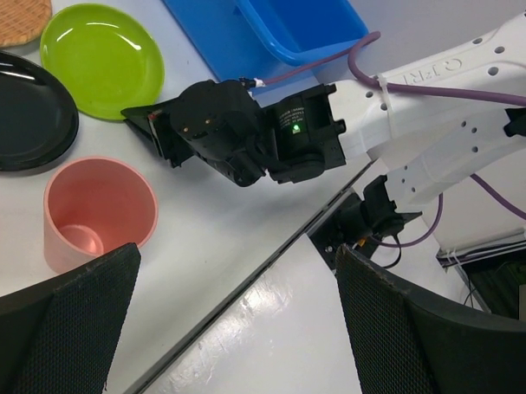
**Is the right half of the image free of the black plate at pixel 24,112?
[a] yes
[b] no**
[a]

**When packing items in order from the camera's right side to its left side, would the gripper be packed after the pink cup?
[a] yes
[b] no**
[b]

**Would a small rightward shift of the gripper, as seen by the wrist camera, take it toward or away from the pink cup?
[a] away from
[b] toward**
[a]

